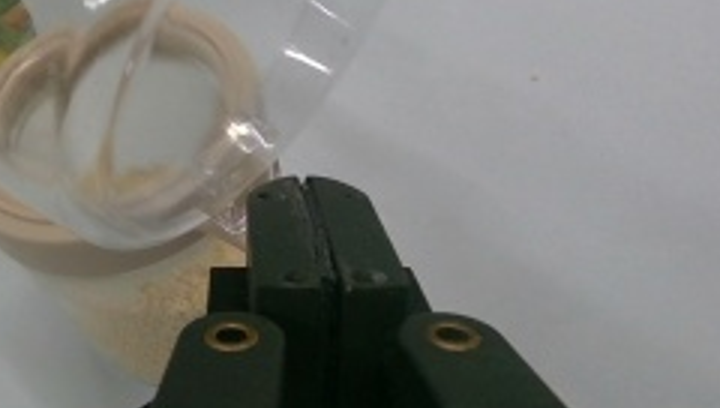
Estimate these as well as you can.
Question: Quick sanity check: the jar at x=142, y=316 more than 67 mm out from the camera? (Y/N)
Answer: Y.

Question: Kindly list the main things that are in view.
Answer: Black gripper, round container, clear plastic, pale surface

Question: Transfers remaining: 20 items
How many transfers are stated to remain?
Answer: 20 items

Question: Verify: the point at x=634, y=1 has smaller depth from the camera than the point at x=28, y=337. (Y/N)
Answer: N.

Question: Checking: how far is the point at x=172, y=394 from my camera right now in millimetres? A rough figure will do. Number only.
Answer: 61

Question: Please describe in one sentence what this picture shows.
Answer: A closed black gripper is positioned beside a round container with a beige rim, with a piece of clear plastic at the container's top, against a pale, plain surface.

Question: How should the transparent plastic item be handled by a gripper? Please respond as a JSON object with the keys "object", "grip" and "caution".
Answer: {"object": "transparent plastic item", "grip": "Open the jaws, then pinch an edge of the plastic gently.", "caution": "Avoid excessive force, and note that reflections may make its edges difficult to perceive."}

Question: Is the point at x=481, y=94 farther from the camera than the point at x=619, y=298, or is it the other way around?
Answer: point at x=481, y=94

